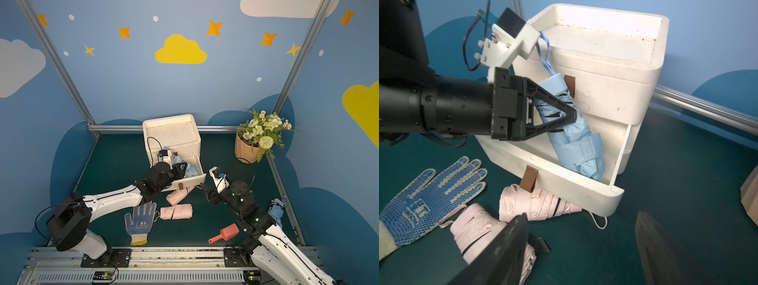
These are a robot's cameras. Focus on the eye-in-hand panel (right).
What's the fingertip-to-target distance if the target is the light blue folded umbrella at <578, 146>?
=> 17.2cm.
